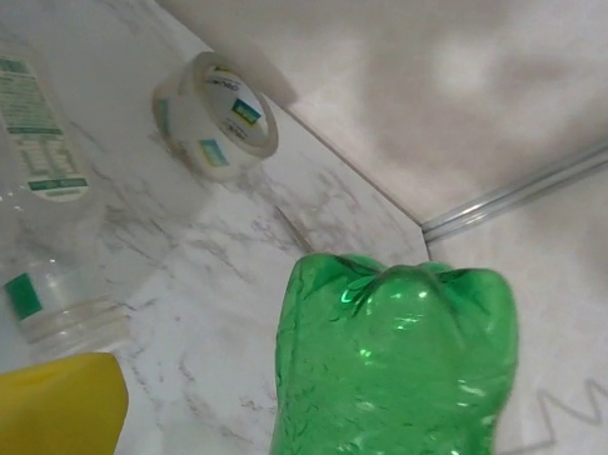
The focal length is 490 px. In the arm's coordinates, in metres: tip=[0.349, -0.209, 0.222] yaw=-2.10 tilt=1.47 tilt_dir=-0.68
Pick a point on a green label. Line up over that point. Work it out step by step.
Green label: at (20, 293)
Spot straight below the gripper: left of the picture
Error right in the picture ≈ -0.021 m, ignoring height (the point only appears right of the landing spot because of the viewpoint)
Error up in the picture ≈ 0.094 m
Picture right, in the arm's axes = (cos(yaw), sin(yaw)) = (cos(-2.10), sin(-2.10)) = (-0.505, -0.863)
Picture up, in the arm's axes = (-sin(yaw), cos(yaw)) = (0.863, -0.505)
Move = error right * picture right + error up * picture up = -0.021 * (-0.505, -0.863) + 0.094 * (0.863, -0.505) = (0.092, -0.029) m
Target = tip + move = (0.349, -0.209) + (0.092, -0.029) = (0.441, -0.238) m
Distance to move = sqrt(0.092^2 + (-0.029)^2) = 0.096 m
Already lined up (within 0.02 m)? 0.096 >= 0.02, so no
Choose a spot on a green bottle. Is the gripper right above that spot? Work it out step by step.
Green bottle: at (395, 359)
Spot straight below the gripper: left of the picture
Error right in the picture ≈ 0.023 m
Error up in the picture ≈ 0.022 m
Picture right, in the arm's axes = (cos(yaw), sin(yaw)) = (cos(-2.10), sin(-2.10)) = (-0.505, -0.863)
Picture up, in the arm's axes = (-sin(yaw), cos(yaw)) = (0.863, -0.505)
Move = error right * picture right + error up * picture up = 0.023 * (-0.505, -0.863) + 0.022 * (0.863, -0.505) = (0.007, -0.031) m
Target = tip + move = (0.349, -0.209) + (0.007, -0.031) = (0.356, -0.240) m
Distance to move = sqrt(0.007^2 + (-0.031)^2) = 0.032 m
Lined up (within 0.02 m)? 0.032 >= 0.02, so no
